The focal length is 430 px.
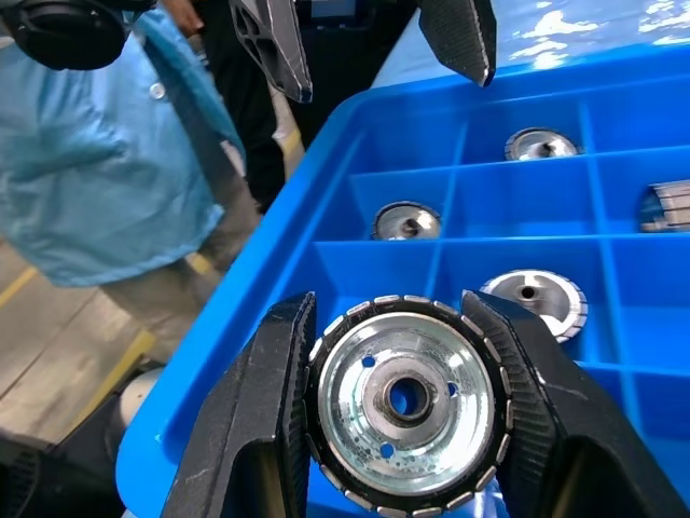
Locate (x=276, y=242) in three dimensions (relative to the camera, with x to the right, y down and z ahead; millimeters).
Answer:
(-23, -7, 166)

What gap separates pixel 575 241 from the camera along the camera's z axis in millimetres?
145

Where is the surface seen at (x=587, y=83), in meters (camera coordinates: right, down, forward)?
(0.113, -0.079, 0.188)

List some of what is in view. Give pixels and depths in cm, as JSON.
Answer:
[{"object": "light blue coat", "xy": [108, 162], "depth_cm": 61.3}]

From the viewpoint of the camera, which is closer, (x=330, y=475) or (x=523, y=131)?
(x=330, y=475)

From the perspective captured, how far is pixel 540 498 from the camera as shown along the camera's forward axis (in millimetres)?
63

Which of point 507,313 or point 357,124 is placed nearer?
point 507,313

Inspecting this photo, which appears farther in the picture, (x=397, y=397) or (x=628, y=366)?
(x=628, y=366)

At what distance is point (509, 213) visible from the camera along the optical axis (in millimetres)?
189

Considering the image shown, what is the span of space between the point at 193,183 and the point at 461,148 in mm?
608

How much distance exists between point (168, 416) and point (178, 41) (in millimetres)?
732

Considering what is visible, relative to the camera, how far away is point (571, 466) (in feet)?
0.197

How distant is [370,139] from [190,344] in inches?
5.92

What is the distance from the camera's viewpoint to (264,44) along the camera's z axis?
116 mm

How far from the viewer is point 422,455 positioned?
7.3cm

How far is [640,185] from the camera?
165 millimetres

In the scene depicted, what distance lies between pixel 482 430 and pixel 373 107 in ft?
0.629

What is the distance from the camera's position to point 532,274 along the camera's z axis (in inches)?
5.83
